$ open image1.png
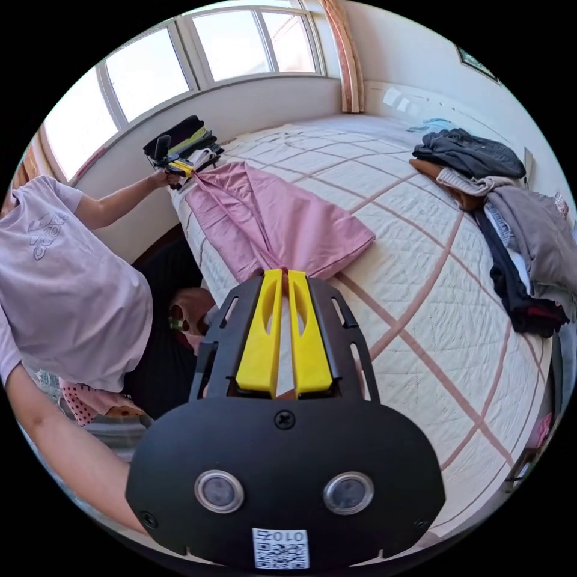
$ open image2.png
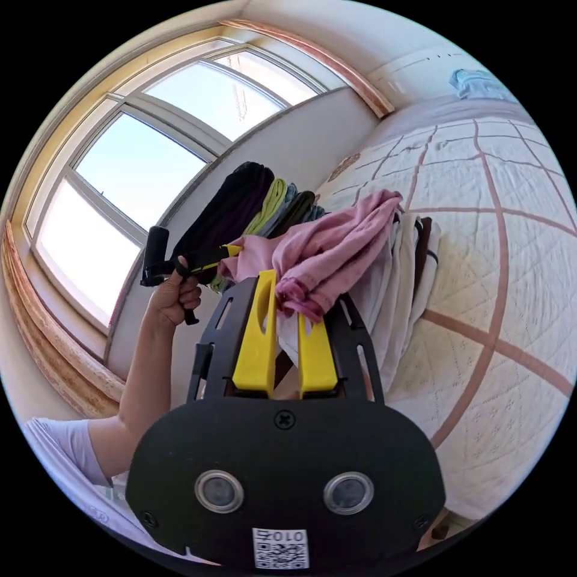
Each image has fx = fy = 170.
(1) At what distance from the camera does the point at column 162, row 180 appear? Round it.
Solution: approx. 72 cm
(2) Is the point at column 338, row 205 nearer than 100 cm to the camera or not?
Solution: yes
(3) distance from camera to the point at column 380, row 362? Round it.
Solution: approx. 14 cm
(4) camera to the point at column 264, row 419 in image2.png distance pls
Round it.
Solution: approx. 4 cm
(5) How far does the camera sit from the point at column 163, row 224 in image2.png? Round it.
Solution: approx. 66 cm
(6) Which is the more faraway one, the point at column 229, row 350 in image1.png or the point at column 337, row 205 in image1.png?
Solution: the point at column 337, row 205 in image1.png
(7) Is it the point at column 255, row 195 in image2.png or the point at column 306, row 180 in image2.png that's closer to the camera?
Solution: the point at column 255, row 195 in image2.png
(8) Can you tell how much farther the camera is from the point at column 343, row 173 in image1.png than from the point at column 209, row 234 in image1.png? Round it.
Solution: approx. 5 cm
